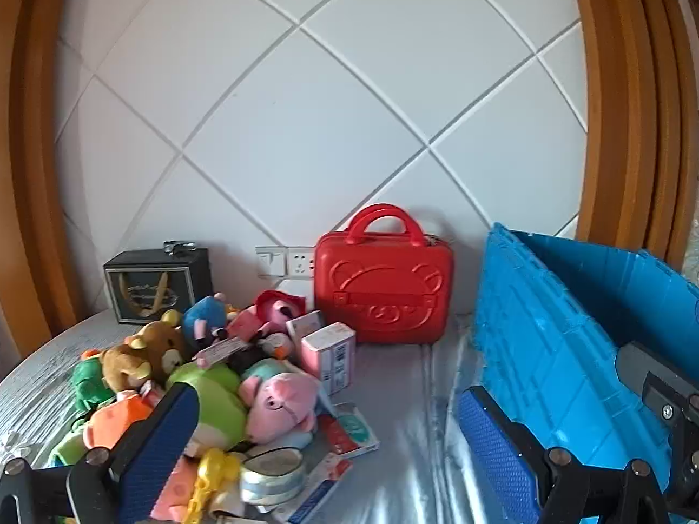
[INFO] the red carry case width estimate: 0.295 m
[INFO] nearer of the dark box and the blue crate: The blue crate
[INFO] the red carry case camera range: 0.669 m
